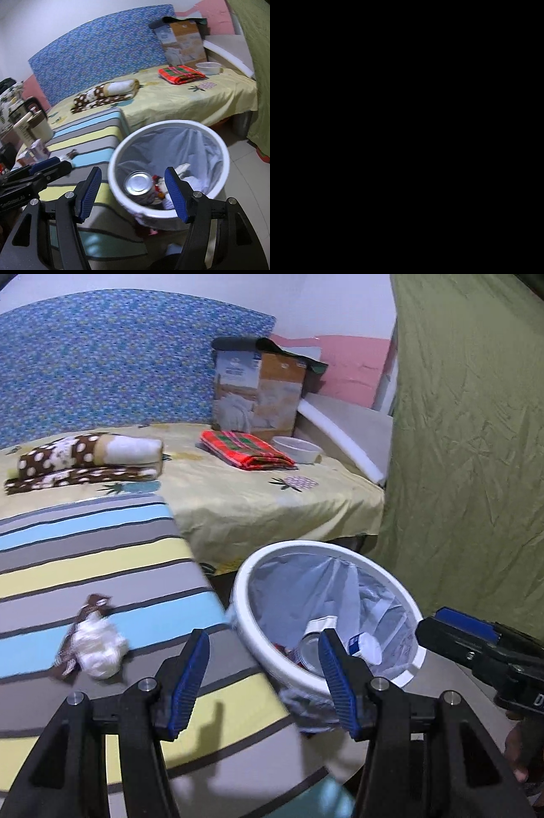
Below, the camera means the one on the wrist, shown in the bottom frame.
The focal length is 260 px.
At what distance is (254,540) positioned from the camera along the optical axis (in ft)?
2.224

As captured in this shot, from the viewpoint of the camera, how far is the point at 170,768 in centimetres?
10.9

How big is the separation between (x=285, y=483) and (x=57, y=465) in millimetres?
702

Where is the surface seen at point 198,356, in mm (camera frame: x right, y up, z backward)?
(-397, 1062, -1102)

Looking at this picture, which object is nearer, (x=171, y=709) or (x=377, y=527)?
(x=171, y=709)

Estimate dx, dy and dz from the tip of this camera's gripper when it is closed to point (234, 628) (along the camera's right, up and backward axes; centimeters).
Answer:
(-3.2, -3.1, -10.5)

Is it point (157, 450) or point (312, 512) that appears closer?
point (157, 450)

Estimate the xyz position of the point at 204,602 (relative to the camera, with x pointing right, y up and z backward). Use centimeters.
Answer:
(-6.6, -5.5, -24.3)

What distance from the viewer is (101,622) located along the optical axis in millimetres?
153

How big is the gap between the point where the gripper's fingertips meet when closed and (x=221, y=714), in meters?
0.086

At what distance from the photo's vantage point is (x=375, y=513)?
927mm

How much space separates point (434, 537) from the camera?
0.874 metres

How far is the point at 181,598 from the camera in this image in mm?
241

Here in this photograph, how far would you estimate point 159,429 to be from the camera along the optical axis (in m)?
1.140

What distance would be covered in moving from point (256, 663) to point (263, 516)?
493 mm

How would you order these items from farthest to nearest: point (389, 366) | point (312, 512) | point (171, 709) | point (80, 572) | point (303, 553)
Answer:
1. point (389, 366)
2. point (312, 512)
3. point (303, 553)
4. point (80, 572)
5. point (171, 709)

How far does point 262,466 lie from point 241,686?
78.3 centimetres

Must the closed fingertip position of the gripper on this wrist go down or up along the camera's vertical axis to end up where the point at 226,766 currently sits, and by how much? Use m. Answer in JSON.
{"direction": "down", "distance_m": 0.098}

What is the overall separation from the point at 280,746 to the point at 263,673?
0.216ft

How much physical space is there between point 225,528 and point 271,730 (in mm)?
501

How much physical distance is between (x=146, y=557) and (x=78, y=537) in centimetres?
11.5

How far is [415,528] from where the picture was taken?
0.917 meters

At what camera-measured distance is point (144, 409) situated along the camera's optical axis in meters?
1.119

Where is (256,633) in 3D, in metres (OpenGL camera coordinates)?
(-0.014, -0.077, -0.220)

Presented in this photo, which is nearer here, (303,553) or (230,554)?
(303,553)

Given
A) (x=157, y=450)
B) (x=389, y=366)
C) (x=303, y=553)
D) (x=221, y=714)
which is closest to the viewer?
(x=221, y=714)

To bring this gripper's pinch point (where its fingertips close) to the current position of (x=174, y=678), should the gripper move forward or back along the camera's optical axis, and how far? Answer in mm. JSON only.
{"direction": "back", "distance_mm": 53}
